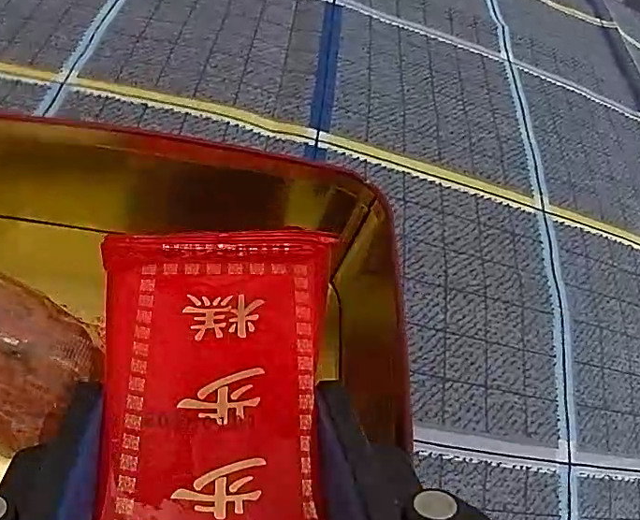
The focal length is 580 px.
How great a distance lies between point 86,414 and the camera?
0.09 meters

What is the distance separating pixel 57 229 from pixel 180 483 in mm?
108

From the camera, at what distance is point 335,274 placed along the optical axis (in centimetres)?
17.0

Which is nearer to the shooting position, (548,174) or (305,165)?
(305,165)

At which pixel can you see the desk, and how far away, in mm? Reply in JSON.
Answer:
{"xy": [497, 139], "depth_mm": 259}

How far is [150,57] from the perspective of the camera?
228 millimetres

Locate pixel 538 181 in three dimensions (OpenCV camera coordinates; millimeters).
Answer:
(102, -35, 251)

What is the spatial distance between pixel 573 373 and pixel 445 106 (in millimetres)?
133

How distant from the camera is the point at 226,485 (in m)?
0.09

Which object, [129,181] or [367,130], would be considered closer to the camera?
[129,181]

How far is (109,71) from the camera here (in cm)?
21.8

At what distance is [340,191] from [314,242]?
26 mm

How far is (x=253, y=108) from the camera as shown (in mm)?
225

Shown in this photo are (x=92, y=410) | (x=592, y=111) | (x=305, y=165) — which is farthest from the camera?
(x=592, y=111)

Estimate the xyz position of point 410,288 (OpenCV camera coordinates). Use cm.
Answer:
(3.1, 1.0, 19.8)

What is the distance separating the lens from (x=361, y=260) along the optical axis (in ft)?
0.51

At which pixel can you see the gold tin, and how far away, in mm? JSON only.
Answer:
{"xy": [65, 166], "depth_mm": 147}

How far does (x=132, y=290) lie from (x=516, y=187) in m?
0.18

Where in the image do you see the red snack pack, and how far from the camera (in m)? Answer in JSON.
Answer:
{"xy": [215, 438], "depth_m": 0.099}

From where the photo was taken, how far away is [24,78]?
20.4 centimetres
